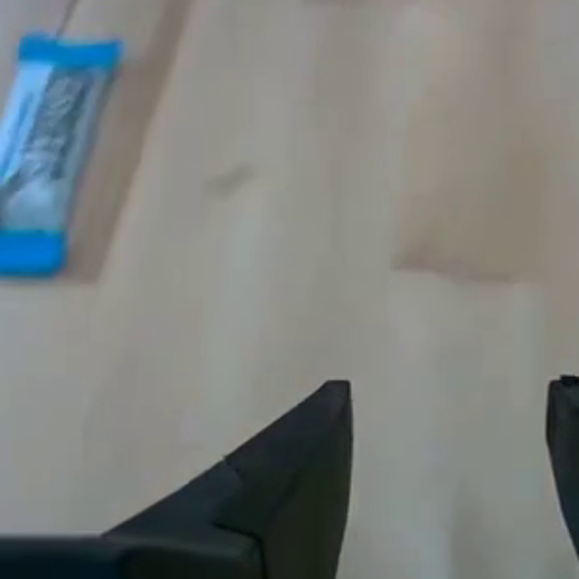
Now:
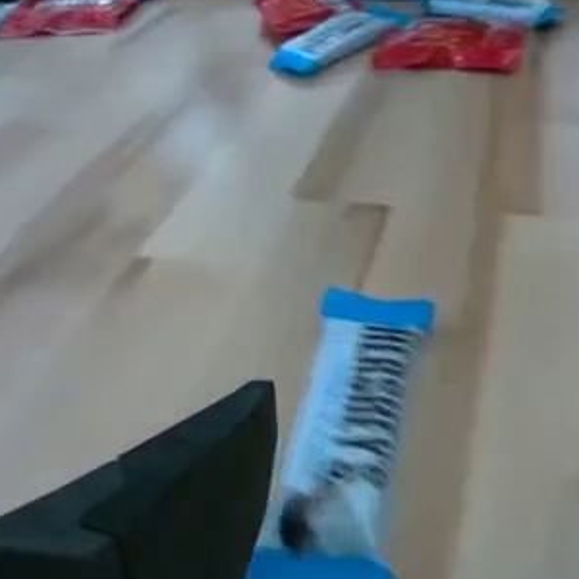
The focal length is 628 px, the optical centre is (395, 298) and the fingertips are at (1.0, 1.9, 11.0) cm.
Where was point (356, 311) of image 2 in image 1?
[51, 55]
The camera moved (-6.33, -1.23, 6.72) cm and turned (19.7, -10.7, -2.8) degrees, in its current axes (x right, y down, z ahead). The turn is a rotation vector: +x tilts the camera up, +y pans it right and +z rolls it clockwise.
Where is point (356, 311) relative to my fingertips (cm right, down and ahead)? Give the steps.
Same point in image 1: (51, 55)
Lens distortion: small
Without the rotation = (51, 55) rotated by (-19.7, 10.7, 2.8) degrees = (214, 280)
Shift in x = 214 - 356 = -142 px
Pixels from centre = 214 - 395 = -181 px
Depth = (focal length · move right - pixels from centre · move ahead) / shift = (628 · (-6.33) - (-181) · 6.72) / (-142) = (-3975.24 - (-1216.32)) / (-142) = -2758.92 / (-142) = 19.4 cm
Right of the camera = (x - centre x) · depth / focal length = (356 - 395) · 19.4 / 628 = -1.2 cm
Down from the camera = (y - centre y) · depth / focal length = (311 - 298) · 19.4 / 628 = 0.4 cm
Offset = (right, down, depth) - fingertips = (-1.2, 0.4, 19.4) - (1.0, 1.9, 11.0) = (-2.2, -1.5, 8.4) cm
Would the fingertips close on that exact spot? no
